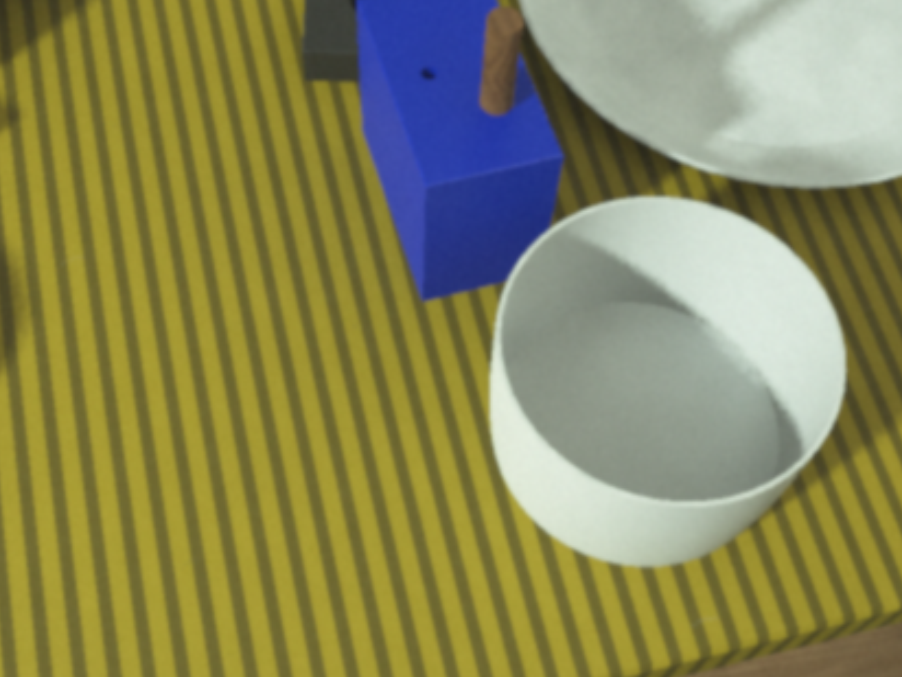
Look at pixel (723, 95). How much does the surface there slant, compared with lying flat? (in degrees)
Approximately 0 deg.
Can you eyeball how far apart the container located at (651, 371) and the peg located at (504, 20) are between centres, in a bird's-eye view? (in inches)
Approximately 4.2 inches.
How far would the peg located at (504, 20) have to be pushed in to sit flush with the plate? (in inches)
Approximately 1.6 inches.
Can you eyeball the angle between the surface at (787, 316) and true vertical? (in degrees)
Approximately 1 deg.
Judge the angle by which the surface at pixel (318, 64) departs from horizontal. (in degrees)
Approximately 89 deg.
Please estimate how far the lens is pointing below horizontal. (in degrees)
Approximately 60 deg.
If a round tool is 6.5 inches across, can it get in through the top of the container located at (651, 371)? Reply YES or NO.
NO.
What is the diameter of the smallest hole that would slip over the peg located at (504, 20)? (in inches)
Approximately 0.5 inches.
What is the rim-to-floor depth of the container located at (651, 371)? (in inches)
Approximately 2.5 inches.
